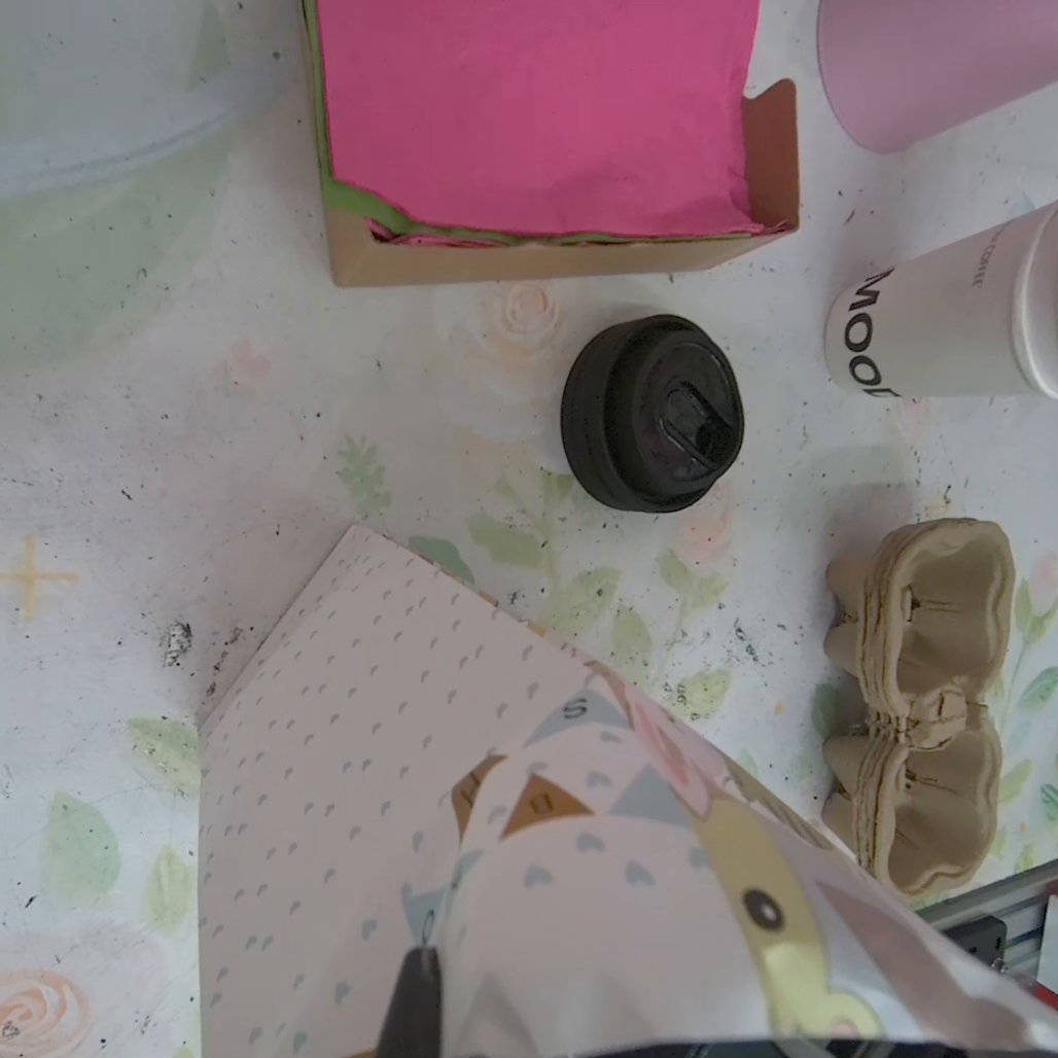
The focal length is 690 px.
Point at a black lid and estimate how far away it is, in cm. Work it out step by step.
Pixel: (650, 418)
Opposite edges: (563, 436), (739, 397)
Span in the image = sqrt((739 - 563)^2 + (436 - 397)^2) = 180 px
Physical span: about 8.9 cm
Distance = focal length * physical span / span in the image = 690 * 8.9 / 180 = 34.1 cm
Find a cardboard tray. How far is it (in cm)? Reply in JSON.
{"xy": [369, 263], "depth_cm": 27.1}
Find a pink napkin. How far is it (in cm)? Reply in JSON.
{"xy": [534, 117], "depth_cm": 28.0}
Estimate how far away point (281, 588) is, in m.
0.306
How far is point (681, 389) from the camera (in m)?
0.332
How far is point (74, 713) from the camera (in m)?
0.281
